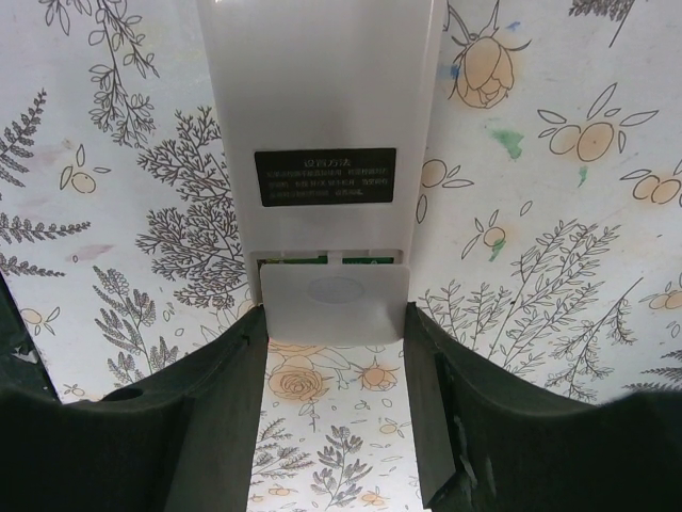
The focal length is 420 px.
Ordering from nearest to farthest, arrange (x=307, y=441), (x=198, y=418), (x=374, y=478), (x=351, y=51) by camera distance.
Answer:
(x=198, y=418), (x=351, y=51), (x=307, y=441), (x=374, y=478)

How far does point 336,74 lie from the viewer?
94 mm

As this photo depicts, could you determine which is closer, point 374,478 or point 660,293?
point 660,293

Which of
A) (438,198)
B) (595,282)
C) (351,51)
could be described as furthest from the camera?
(595,282)

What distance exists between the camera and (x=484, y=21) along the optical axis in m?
0.108

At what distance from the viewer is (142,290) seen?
0.528 ft

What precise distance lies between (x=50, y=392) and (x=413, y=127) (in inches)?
8.26

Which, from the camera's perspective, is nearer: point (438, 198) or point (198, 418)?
point (198, 418)

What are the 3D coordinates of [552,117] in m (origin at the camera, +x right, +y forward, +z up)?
(0.063, 0.124, 0.043)

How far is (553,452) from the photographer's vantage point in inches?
1.89

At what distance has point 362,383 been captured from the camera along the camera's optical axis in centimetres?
20.3

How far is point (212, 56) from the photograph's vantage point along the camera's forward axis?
91mm

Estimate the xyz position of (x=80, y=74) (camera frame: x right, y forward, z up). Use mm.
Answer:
(-71, 112, 50)

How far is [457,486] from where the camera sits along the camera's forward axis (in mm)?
76

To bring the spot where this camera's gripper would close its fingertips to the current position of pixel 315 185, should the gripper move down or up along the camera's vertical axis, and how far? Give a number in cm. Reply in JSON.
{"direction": "up", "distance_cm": 3.9}

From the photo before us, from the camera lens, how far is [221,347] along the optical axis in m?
0.102

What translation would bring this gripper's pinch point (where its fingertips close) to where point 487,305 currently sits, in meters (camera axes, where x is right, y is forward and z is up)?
(0.062, 0.024, 0.001)

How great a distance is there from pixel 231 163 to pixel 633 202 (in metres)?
0.135

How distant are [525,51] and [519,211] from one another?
52 mm

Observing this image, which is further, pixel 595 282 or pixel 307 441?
pixel 307 441

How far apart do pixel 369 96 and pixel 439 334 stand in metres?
0.064

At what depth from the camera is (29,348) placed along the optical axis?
0.594 ft

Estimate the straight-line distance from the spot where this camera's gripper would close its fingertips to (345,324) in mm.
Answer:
5

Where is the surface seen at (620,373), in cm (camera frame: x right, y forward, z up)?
(13.9, 20.6, -5.6)

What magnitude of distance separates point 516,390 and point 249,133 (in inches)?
3.22

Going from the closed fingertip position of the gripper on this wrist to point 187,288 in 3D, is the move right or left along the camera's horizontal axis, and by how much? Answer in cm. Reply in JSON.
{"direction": "left", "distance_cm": 5.8}

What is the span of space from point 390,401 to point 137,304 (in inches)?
5.06
